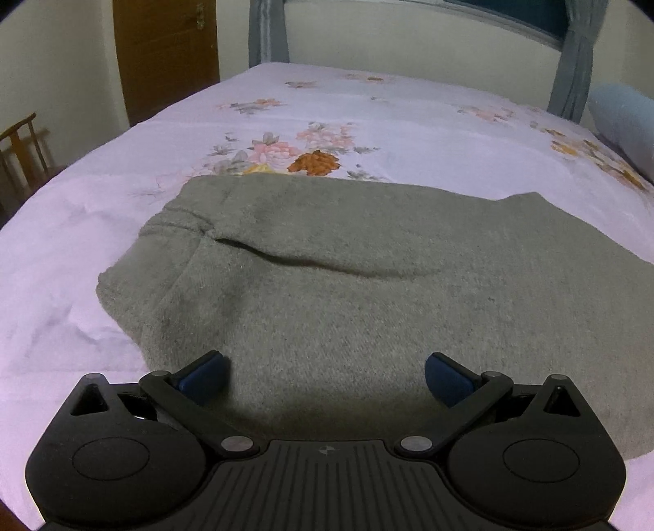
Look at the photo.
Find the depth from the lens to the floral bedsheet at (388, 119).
45.6 cm

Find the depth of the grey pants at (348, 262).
18.0 cm

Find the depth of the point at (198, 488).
4.5 cm

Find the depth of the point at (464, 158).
35.1 cm

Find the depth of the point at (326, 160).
33.6 cm

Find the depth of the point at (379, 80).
79.8 cm

